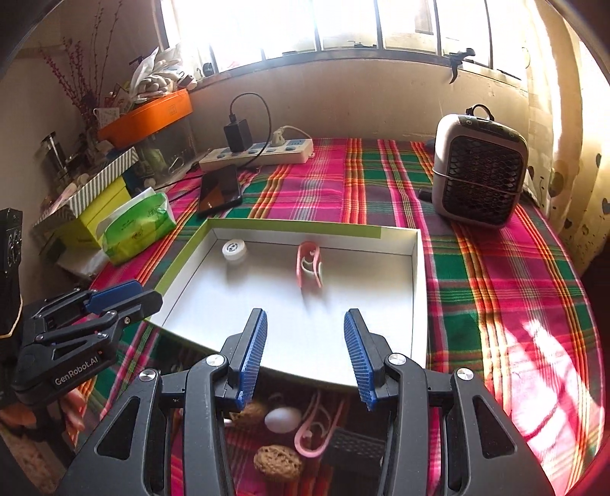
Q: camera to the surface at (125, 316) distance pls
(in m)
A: 0.123m
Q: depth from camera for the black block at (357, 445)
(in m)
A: 0.121m
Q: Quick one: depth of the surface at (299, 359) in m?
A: 0.174m
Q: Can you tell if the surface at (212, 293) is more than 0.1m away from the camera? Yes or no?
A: yes
